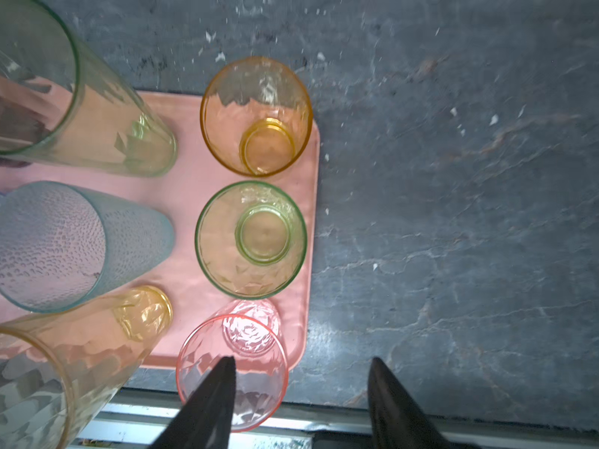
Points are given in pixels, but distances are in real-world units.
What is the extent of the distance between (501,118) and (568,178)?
10.1cm

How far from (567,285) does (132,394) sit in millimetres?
504

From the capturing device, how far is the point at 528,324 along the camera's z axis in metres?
0.286

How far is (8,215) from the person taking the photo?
16.5 centimetres

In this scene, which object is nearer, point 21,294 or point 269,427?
point 21,294

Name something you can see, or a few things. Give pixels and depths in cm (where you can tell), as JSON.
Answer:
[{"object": "pink glass", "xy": [254, 346]}, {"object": "green glass", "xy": [251, 238]}, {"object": "orange glass", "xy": [256, 116]}, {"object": "grey floor", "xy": [464, 233], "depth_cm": 28.5}, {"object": "yellow-green glass", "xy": [16, 78]}, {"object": "tray", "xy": [187, 186], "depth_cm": 27.8}]

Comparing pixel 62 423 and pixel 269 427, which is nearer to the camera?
pixel 62 423

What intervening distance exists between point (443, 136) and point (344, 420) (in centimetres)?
32.1

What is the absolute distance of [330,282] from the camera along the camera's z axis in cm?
28.3

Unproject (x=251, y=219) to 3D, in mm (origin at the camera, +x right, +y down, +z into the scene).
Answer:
(-53, -5, 277)

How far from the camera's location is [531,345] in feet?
0.940

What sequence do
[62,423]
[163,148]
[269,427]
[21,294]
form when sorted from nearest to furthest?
[62,423], [21,294], [163,148], [269,427]

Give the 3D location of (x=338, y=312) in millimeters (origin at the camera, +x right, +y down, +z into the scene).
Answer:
(44, 93, 283)

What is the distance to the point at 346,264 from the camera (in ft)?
0.930

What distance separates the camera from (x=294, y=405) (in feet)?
0.931

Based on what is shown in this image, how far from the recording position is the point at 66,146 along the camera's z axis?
148 mm

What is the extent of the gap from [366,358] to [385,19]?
359mm

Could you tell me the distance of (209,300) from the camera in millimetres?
278
